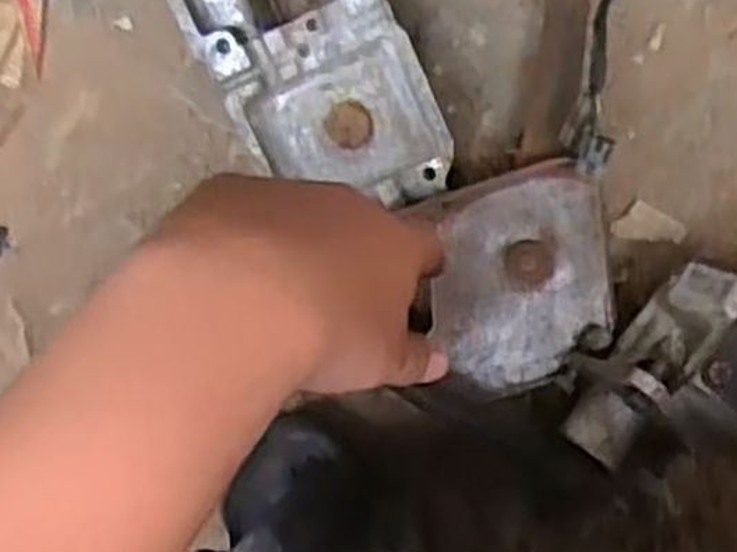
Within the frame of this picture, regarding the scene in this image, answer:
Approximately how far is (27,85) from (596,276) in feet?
1.43

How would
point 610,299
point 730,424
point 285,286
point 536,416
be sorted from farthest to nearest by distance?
point 536,416
point 610,299
point 730,424
point 285,286

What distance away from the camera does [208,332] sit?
0.974ft

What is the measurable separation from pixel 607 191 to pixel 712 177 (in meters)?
0.07

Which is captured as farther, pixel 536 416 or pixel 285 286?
pixel 536 416

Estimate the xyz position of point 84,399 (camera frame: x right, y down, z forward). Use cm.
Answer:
(-7.1, 3.2, 27.7)

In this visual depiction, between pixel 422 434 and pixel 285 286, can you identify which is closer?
pixel 285 286

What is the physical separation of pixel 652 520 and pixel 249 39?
16.66 inches

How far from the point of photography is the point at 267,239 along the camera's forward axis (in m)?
0.32

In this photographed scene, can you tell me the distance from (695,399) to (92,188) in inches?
18.01

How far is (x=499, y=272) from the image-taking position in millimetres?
672

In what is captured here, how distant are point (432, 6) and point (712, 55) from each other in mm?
198

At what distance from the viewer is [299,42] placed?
2.332 ft

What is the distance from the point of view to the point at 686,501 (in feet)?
2.29

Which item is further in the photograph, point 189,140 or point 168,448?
point 189,140

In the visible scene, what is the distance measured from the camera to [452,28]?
0.74 metres

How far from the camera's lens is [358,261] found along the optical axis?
0.34m

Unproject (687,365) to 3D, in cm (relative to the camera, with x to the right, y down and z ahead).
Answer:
(18.3, 5.1, 57.9)

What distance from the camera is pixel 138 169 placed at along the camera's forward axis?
2.591 ft

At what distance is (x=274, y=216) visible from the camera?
1.084 ft

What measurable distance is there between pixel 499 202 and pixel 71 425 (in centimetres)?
44.1

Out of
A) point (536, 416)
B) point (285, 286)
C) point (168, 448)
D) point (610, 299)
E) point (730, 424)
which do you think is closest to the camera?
point (168, 448)

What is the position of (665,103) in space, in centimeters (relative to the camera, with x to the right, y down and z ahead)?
(20.7, -12.1, 72.4)
